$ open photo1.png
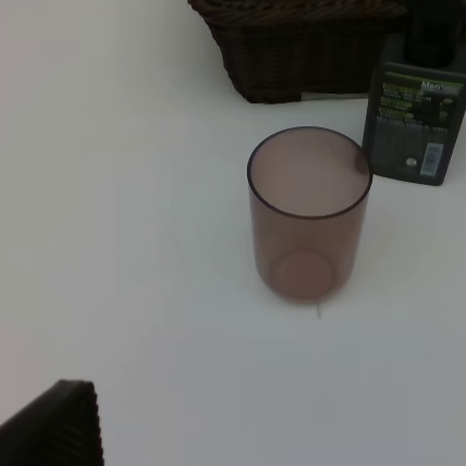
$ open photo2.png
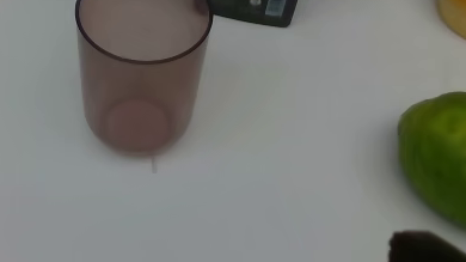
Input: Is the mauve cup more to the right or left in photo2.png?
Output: left
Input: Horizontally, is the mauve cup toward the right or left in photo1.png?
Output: right
